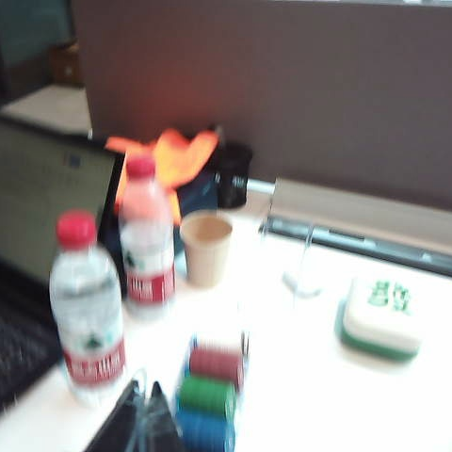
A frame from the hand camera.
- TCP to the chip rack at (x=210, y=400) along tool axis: 0.225 m
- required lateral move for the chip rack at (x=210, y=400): right
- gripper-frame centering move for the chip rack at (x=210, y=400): 0.032 m right, then 0.278 m down
